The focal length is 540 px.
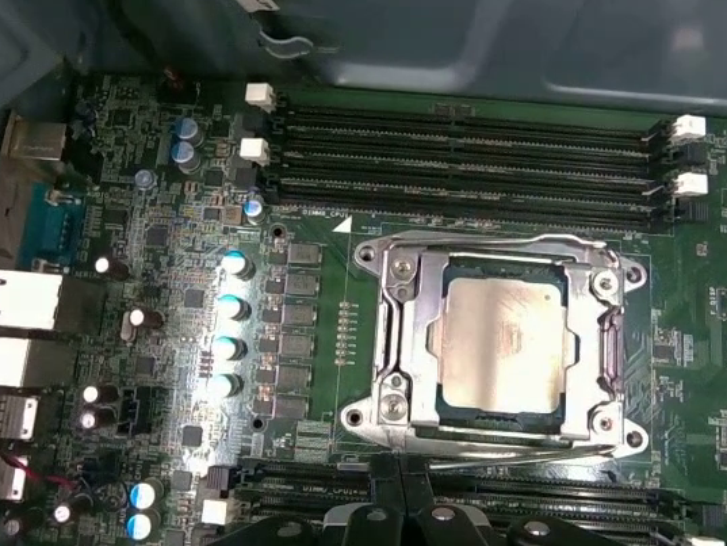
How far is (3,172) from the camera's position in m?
0.17

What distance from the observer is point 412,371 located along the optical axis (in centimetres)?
17.6

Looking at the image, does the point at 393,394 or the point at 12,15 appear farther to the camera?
the point at 393,394

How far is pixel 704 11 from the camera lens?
0.15 meters

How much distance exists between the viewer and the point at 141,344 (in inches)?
7.21

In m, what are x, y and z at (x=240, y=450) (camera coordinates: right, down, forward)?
(-0.041, 0.059, 0.178)

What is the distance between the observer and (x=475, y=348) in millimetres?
176

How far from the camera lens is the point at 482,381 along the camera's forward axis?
0.17 metres

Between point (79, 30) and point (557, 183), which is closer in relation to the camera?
point (79, 30)

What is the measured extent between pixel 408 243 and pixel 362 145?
1.54 inches

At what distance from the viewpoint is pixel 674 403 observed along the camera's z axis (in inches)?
7.13

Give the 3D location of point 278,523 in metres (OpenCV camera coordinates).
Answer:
(-0.017, 0.050, 0.106)

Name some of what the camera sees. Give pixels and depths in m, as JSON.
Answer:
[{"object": "silver-grey cpu", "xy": [502, 340], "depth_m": 0.176}, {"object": "cpu cover", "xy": [401, 335], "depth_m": 0.179}]

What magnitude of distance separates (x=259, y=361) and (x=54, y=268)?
78mm

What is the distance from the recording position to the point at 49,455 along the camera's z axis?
174mm

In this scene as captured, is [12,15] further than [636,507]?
No

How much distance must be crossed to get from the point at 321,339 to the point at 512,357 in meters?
0.06

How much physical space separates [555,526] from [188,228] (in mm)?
146
